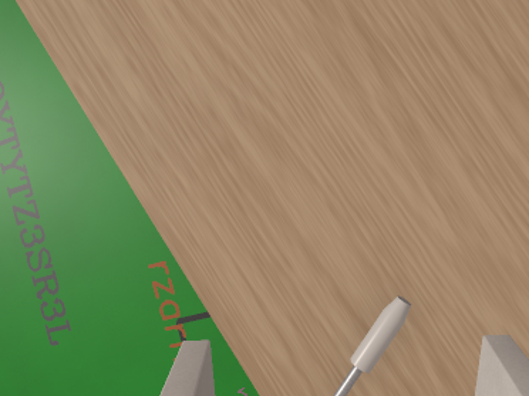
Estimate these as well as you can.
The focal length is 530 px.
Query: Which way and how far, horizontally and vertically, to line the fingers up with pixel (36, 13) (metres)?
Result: 0.13 to the left, then 0.10 up
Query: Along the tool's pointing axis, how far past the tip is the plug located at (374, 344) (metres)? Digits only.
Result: 0.03
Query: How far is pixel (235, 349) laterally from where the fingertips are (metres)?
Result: 0.04 to the left
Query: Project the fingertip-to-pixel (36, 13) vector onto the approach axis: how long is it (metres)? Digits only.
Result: 0.12
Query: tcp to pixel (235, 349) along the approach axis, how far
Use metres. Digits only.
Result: 0.05
